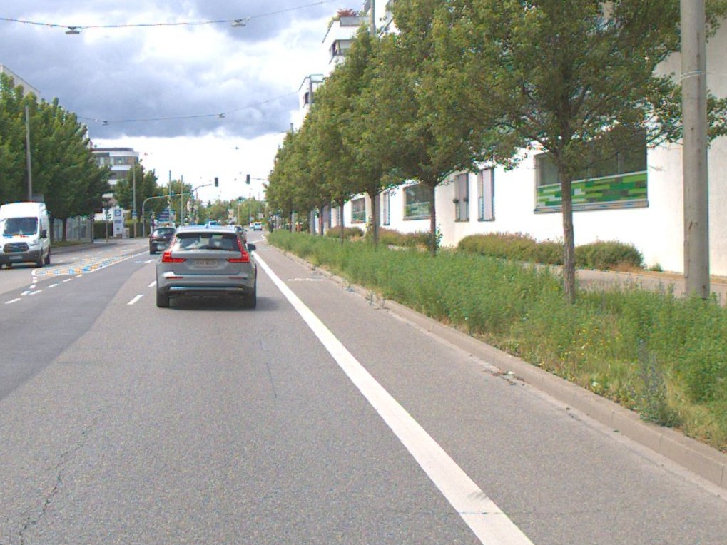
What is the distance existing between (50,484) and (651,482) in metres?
3.60

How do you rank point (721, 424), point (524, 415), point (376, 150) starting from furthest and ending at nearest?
point (376, 150) → point (524, 415) → point (721, 424)

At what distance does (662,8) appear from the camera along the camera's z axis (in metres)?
16.1

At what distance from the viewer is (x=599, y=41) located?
55.1 feet

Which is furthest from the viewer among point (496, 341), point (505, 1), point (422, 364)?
point (505, 1)

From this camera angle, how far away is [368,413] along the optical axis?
31.0ft

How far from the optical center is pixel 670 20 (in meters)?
15.8

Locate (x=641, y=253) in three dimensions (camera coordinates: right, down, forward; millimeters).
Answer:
(7632, -517, 32792)

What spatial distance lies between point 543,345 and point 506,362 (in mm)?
801

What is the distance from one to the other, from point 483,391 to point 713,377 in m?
2.45

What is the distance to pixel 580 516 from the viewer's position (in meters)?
6.27

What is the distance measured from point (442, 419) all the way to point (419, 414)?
0.23 meters

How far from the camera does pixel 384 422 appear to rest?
9106mm

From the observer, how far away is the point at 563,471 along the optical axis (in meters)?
7.45

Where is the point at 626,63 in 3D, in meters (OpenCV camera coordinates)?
(3.58, -2.72, 16.08)

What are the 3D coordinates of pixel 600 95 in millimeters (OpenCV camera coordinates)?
(3348, -2406, 16700)

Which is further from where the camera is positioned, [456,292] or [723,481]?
[456,292]

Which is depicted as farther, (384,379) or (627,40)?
(627,40)

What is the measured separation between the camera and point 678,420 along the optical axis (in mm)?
8544

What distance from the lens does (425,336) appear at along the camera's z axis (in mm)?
16254

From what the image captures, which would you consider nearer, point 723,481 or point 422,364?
point 723,481

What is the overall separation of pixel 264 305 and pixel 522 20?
8.64m

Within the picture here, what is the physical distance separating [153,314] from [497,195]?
33426 mm
